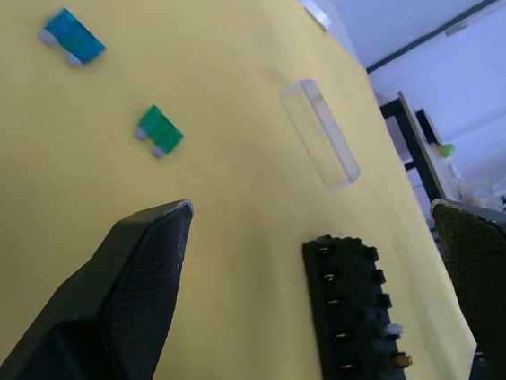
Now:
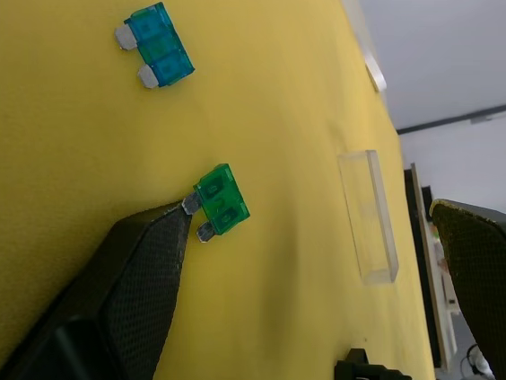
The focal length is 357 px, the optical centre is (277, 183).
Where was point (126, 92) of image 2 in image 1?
[60, 73]
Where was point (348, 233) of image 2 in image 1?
[304, 153]
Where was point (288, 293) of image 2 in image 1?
[237, 194]
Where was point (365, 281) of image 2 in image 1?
[332, 190]
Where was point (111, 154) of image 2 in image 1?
[60, 111]
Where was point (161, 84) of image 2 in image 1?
[83, 62]
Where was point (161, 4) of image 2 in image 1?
[65, 9]
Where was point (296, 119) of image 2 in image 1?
[221, 69]
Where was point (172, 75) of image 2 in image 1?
[91, 55]
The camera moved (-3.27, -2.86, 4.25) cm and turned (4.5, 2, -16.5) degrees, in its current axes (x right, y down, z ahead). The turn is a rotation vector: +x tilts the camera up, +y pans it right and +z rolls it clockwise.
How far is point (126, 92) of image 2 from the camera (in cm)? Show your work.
Same point in image 1: (60, 73)
Lens distortion: small
Corrected for the turn = (60, 73) rotated by (-4.5, -2, 16.5) degrees = (85, 43)
Disparity in y = 43 - 92 = -49 px
Pixels from centre = 43 - 183 = -140 px
Depth = (focal length * move down - pixels from centre * move ahead) / disparity = (357 * (-2.86) - (-140) * 4.25) / (-49) = (-1021.02 - (-595)) / (-49) = -426.02 / (-49) = 8.7 cm
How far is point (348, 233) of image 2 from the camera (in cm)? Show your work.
Same point in image 1: (304, 153)
Lens distortion: small
Corrected for the turn = (304, 153) rotated by (-4.5, -2, 16.5) degrees = (295, 188)
Disparity in x = 295 - 348 = -53 px
Pixels from centre = 295 - 277 = 18 px
Depth = (focal length * move right - pixels from centre * move ahead) / disparity = (357 * (-3.27) - 18 * 4.25) / (-53) = (-1167.39 - 76.5) / (-53) = -1243.89 / (-53) = 23.5 cm
